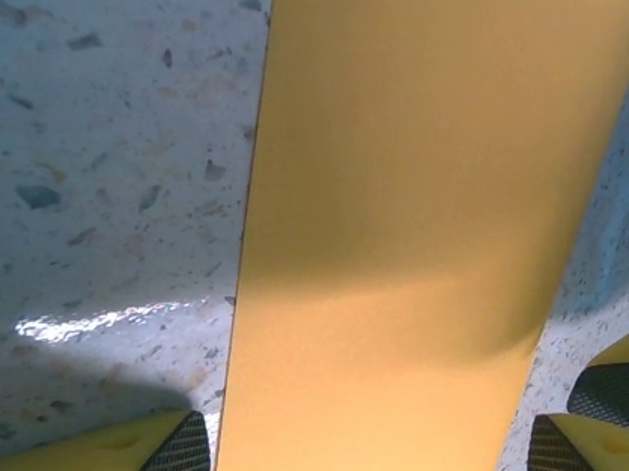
<question>Where along the depth axis is the surface at (x=63, y=453), counting from the camera?
A: 5.0 inches
B: 3.1 inches</question>
<answer>B</answer>
<question>Does the surface at (x=318, y=130) lie farther from the camera than the surface at (x=586, y=309)?
A: No
B: Yes</question>
<answer>A</answer>
<question>Tell me how far into the scene the surface at (x=250, y=315) sits, measured from the camera.
A: 3.7 inches
B: 7.0 inches
C: 1.9 inches</question>
<answer>A</answer>
<question>Depth of the surface at (x=419, y=468) from the viewer?
A: 1.5 inches
B: 5.8 inches
C: 3.0 inches</question>
<answer>B</answer>
